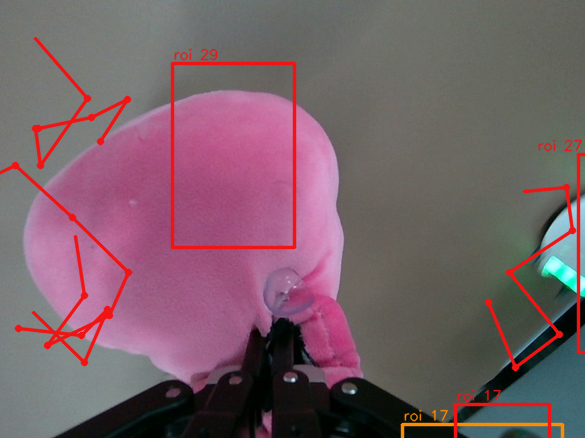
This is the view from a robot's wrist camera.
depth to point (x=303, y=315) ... 140 mm
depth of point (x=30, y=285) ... 478 mm
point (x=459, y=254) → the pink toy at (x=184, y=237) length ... 559 mm
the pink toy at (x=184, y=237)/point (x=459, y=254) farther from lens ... point (x=459, y=254)
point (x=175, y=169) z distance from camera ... 144 mm
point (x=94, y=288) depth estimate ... 134 mm
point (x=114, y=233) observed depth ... 137 mm
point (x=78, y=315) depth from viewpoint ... 137 mm
